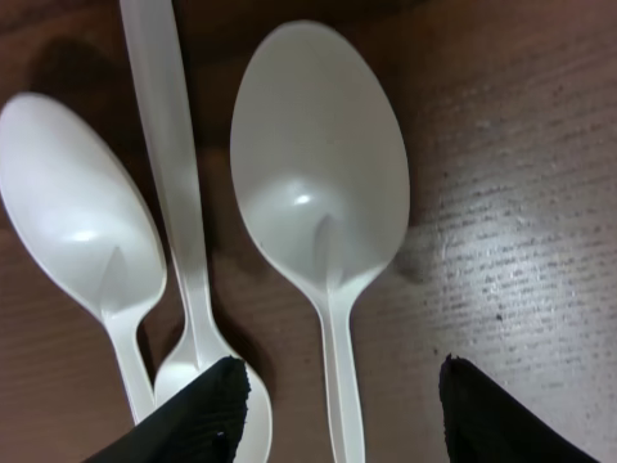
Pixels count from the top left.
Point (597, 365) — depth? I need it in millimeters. Roughly 113 millimeters from the viewpoint.
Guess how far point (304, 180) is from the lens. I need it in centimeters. Estimated at 9.1 centimeters.
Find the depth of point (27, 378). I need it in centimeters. Depth: 15.2 centimeters.
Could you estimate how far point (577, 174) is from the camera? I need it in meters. 0.088 meters, roughly.
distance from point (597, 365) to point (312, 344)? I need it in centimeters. I get 8.2 centimeters.
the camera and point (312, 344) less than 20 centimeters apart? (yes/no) Yes.
